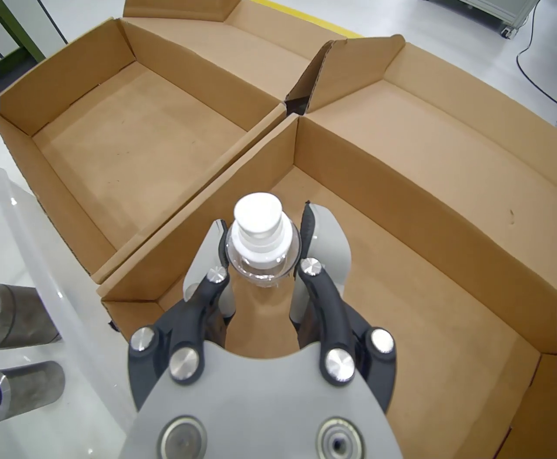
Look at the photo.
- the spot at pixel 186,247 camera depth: 17.4 cm
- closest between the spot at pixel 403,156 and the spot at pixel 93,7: the spot at pixel 403,156
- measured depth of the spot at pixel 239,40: 30.9 cm
